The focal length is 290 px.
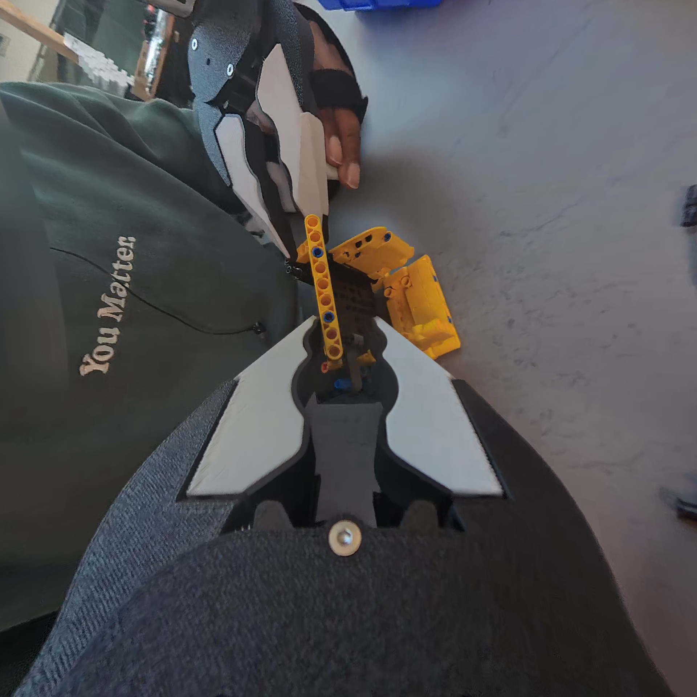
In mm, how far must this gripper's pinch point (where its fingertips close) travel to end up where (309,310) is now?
179

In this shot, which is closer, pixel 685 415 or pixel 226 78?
pixel 685 415

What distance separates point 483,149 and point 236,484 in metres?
0.241

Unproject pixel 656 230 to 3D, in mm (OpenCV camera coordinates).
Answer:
(134, -51, 128)

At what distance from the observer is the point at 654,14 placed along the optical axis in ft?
0.462

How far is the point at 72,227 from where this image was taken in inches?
9.98

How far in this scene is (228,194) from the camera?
0.387 meters

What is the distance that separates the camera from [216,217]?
0.335 m

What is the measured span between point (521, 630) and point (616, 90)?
0.750 ft

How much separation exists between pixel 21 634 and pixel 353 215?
0.408 m

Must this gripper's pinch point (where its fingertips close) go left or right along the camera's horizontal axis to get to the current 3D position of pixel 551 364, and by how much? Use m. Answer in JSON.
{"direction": "right", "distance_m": 0.103}

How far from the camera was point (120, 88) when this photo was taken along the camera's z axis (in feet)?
10.732

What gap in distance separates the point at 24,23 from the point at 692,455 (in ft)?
20.405

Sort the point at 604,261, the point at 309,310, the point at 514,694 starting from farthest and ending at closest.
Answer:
1. the point at 309,310
2. the point at 604,261
3. the point at 514,694

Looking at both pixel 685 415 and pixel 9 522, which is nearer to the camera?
pixel 685 415

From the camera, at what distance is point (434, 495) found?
64mm

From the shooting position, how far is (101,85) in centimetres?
335.2

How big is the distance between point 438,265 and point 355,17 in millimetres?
385

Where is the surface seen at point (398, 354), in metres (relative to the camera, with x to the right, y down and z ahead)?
(0.018, 0.002, 0.106)

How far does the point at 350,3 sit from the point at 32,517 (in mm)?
538

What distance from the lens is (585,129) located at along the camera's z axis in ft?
0.507

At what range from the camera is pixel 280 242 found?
0.593 feet

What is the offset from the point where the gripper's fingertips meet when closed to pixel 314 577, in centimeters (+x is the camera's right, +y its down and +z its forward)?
(-0.5, 5.1, -10.6)

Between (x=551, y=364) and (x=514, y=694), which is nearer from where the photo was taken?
(x=514, y=694)

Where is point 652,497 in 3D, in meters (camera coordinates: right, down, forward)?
(0.120, 0.059, 0.116)

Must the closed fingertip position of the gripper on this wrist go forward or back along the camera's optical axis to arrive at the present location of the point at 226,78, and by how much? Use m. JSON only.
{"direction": "forward", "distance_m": 0.023}

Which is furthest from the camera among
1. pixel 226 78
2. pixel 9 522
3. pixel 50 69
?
pixel 50 69
